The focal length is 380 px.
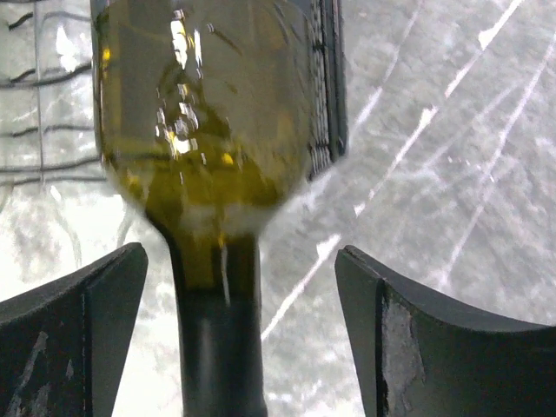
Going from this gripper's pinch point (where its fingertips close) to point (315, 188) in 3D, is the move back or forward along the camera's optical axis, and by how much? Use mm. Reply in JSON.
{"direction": "forward", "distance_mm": 131}

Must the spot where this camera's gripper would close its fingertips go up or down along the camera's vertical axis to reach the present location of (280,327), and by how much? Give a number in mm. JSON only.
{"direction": "down", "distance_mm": 69}

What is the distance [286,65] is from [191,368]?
10.1 centimetres

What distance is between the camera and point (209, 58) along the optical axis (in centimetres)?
10.3

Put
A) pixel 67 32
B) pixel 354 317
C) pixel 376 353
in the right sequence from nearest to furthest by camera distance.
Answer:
pixel 376 353 → pixel 354 317 → pixel 67 32

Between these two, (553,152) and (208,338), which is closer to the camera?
(208,338)

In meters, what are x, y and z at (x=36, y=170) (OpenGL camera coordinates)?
(-0.181, 0.028, -0.270)

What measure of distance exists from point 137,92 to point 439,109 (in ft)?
0.790

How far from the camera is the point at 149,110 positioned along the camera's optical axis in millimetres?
106

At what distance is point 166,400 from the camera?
10.83 inches

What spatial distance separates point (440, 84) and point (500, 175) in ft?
0.261

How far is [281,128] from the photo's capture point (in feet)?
0.376

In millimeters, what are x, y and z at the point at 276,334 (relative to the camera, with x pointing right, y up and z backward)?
(-1, -92, -279)

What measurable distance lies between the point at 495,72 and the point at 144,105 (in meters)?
0.276

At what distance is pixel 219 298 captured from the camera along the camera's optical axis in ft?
0.393

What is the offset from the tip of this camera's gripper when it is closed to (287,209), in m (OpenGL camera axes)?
(0.021, 0.017, -0.130)

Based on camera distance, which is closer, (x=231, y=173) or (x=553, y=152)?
(x=231, y=173)

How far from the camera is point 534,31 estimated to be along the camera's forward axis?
0.286 meters

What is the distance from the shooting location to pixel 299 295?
0.916 feet

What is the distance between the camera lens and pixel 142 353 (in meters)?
0.274

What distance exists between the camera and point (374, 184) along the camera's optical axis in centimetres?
28.1

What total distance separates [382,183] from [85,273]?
224 millimetres

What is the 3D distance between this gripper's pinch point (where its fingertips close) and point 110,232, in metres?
0.166

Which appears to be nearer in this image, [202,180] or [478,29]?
[202,180]

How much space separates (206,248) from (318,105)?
0.058 metres

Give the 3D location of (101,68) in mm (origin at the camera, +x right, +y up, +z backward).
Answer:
(-55, 44, -114)

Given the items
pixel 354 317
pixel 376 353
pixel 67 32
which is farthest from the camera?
pixel 67 32
